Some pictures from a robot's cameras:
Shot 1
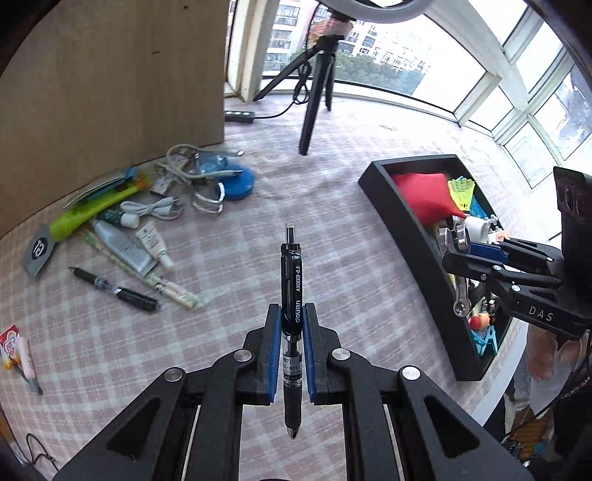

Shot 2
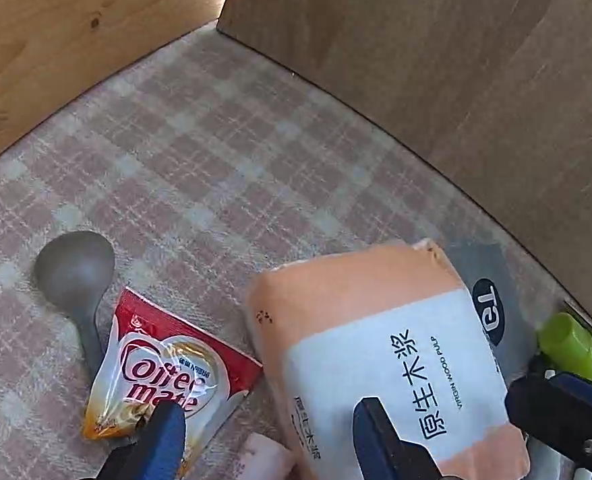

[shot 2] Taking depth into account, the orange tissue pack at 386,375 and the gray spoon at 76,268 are 0.123 m apart.
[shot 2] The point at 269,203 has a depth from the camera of 0.203 m.
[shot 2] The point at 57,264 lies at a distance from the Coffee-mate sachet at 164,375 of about 0.064 m.
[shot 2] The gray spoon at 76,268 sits 0.148 m from the camera.
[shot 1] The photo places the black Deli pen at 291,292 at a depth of 0.111 m.
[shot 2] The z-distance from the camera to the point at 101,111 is 0.205 m.
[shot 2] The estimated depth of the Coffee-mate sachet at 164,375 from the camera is 0.142 m.
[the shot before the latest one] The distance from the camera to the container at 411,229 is 0.264 m.
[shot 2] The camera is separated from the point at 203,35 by 0.258 m.
